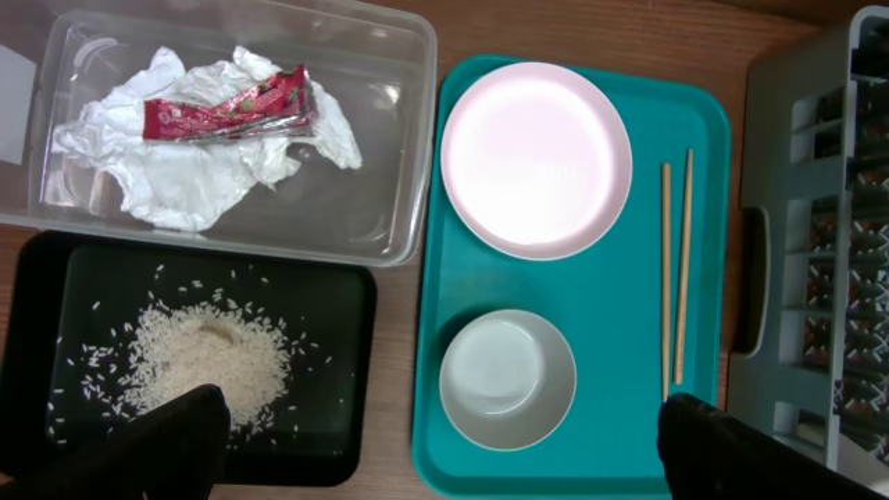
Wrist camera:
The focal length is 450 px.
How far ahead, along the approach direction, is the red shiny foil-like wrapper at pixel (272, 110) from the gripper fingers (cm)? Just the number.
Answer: 30.4
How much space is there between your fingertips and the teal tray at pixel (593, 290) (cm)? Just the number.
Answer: 38.3
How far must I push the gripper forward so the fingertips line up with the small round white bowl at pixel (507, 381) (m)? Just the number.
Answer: 0.262
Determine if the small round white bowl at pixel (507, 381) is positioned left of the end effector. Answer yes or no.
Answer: no
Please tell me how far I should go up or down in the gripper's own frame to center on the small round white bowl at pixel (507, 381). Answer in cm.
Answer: 22.8 down
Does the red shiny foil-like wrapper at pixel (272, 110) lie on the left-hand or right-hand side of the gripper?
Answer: left
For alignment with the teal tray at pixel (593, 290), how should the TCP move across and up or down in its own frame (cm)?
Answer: 14.6 right, 16.1 down
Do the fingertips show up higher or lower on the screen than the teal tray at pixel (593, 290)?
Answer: lower
